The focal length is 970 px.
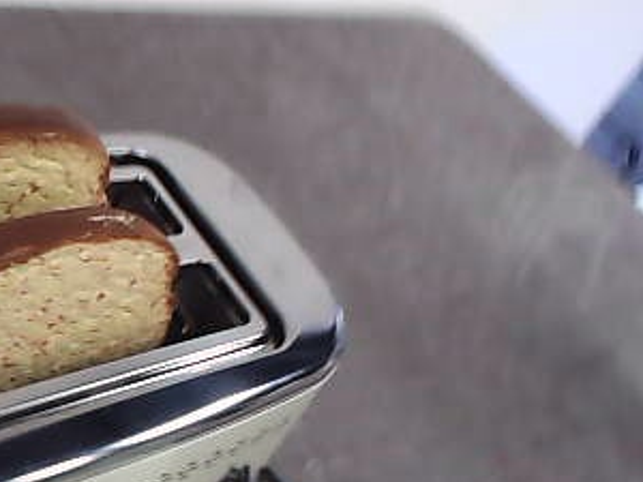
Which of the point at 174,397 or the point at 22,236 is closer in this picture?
the point at 22,236

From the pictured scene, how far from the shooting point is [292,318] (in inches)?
16.09

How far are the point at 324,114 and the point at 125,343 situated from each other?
0.618 meters

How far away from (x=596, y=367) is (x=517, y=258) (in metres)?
0.130

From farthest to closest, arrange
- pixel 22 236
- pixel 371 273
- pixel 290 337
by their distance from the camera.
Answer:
1. pixel 371 273
2. pixel 290 337
3. pixel 22 236

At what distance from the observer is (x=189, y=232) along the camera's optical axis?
1.388 ft

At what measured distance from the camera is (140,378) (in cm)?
35.2

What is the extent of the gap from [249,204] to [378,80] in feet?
2.065

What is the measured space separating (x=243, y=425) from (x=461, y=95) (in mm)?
800

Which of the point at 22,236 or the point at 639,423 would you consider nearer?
the point at 22,236

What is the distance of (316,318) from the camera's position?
0.416 metres

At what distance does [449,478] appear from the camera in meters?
0.655

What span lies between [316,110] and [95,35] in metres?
0.219

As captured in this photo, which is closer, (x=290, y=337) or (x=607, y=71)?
(x=290, y=337)

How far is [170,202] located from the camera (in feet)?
1.413

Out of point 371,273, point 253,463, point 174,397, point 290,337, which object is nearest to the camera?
point 174,397

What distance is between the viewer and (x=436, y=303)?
0.800m

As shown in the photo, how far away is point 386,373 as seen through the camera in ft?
2.325

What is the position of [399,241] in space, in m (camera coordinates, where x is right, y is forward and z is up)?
(0.067, 0.845, 0.000)

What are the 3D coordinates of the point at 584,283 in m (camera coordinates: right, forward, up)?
(0.244, 0.929, -0.041)

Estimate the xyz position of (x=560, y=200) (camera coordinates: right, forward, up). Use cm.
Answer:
(24.7, 103.9, 4.1)

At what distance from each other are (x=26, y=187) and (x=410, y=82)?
0.772 m

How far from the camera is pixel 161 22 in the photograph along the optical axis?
0.941 m
